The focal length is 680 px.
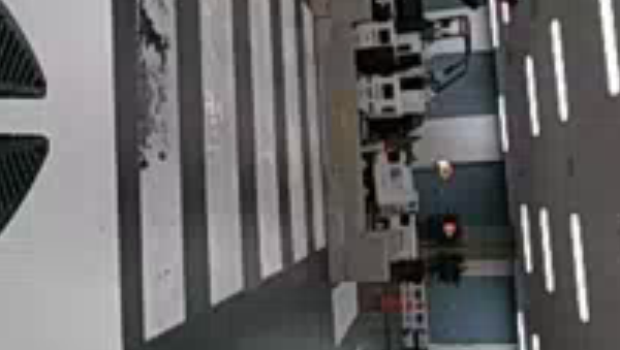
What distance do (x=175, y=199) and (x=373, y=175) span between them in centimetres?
655.9

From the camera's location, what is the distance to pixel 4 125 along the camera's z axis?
45.5 centimetres

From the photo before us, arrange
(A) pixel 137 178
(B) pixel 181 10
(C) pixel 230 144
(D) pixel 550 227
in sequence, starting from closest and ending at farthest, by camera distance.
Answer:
(A) pixel 137 178 < (B) pixel 181 10 < (C) pixel 230 144 < (D) pixel 550 227

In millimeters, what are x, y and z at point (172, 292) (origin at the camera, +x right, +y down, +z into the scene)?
(-555, 467, 2705)

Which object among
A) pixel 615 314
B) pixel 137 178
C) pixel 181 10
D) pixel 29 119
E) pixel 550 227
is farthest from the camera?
pixel 550 227

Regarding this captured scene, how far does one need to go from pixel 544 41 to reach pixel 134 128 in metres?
7.745

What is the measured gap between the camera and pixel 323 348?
19.736 ft

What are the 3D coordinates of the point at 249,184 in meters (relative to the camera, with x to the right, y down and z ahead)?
(-0.356, 0.048, 3.902)

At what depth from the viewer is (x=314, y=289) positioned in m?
5.729

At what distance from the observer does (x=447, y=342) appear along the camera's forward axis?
44.017 feet

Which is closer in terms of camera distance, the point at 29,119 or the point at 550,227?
the point at 29,119

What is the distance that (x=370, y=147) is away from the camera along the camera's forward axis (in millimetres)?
9212

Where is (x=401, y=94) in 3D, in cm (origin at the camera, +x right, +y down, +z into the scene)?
(126.9, -115.1, 956.6)

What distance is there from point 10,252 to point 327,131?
6.413 metres

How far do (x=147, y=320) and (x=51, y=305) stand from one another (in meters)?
2.029

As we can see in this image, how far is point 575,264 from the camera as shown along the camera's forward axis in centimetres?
829.0

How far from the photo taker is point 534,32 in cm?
951.3

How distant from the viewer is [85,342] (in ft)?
1.819

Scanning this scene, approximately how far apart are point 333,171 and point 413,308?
709.9 centimetres

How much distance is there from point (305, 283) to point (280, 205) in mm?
944

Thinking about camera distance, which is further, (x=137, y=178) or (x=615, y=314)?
(x=615, y=314)

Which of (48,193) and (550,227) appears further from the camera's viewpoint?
(550,227)

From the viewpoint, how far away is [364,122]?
32.063 ft
